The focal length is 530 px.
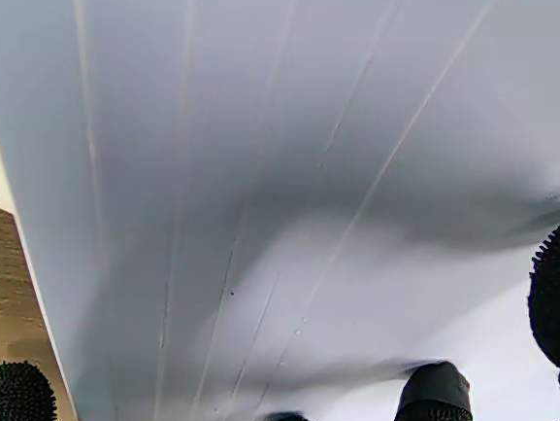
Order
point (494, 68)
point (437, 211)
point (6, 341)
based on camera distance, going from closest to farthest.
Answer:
point (494, 68) → point (437, 211) → point (6, 341)

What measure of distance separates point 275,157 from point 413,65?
0.023 metres

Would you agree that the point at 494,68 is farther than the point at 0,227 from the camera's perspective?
No

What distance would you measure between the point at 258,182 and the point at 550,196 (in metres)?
0.056

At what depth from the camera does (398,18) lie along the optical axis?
2.70 inches

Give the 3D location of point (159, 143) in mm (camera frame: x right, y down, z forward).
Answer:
(-17, -9, 77)

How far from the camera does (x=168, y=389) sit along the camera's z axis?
13.1cm

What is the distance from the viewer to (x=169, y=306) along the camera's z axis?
0.345 ft

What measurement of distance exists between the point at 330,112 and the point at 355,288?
0.046 meters

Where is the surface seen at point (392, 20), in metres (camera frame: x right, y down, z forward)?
(0.014, -0.023, 0.069)

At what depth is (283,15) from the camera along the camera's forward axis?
0.066 m

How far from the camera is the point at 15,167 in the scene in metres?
0.078

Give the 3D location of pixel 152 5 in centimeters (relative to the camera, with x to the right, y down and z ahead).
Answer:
(-1.5, -2.3, 6.3)

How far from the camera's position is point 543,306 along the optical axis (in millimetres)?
81

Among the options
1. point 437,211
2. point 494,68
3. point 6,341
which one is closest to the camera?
point 494,68

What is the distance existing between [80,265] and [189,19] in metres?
0.050

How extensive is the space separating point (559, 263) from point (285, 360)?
0.070 meters

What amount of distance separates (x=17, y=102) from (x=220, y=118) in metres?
0.027

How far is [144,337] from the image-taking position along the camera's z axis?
112 millimetres

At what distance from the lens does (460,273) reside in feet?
0.375

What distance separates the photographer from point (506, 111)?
0.272 feet

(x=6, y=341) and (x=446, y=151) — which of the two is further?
(x=6, y=341)
